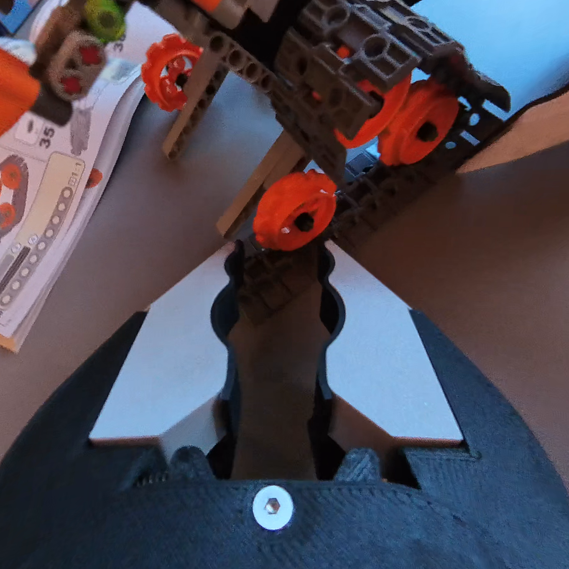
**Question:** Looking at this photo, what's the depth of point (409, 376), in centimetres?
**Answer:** 8 centimetres.

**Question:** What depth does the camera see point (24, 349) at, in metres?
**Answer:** 0.17 metres.

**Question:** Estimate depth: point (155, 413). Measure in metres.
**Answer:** 0.07 metres.

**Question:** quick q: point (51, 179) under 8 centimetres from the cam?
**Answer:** No.

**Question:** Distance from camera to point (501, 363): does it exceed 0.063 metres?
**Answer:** Yes.

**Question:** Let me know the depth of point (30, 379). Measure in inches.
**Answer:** 7 inches.

